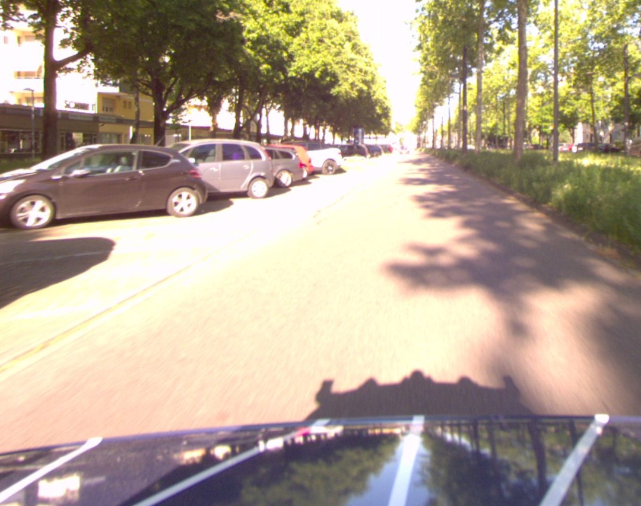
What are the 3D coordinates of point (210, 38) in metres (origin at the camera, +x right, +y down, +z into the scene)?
(-3.83, -7.60, 19.15)

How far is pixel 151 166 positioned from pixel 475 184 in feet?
38.1

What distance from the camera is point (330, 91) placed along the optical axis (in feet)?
147

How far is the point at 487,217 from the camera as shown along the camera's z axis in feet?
36.6

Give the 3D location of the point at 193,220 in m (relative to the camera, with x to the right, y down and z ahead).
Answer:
(-2.54, -0.73, 12.12)

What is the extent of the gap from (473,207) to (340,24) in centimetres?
4355

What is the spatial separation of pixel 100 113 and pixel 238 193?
1330 inches

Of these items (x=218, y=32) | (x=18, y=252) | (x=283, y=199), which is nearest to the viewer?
(x=18, y=252)

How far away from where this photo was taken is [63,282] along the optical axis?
744cm

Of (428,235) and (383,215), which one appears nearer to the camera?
(428,235)

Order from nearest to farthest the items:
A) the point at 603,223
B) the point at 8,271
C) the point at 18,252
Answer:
the point at 603,223 < the point at 8,271 < the point at 18,252

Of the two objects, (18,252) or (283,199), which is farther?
(283,199)

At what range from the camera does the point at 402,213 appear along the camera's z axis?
12600mm

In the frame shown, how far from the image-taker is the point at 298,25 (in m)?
36.1

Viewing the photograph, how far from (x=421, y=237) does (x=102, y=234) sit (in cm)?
568

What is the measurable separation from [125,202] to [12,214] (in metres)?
1.73

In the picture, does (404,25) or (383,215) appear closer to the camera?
(383,215)

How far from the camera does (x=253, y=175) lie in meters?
14.9

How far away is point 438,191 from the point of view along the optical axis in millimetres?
17346

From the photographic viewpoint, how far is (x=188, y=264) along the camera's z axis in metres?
8.20

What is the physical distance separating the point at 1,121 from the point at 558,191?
120ft

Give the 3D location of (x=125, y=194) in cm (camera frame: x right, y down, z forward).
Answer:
(-351, -116, 1093)

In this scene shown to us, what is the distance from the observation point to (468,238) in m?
8.92
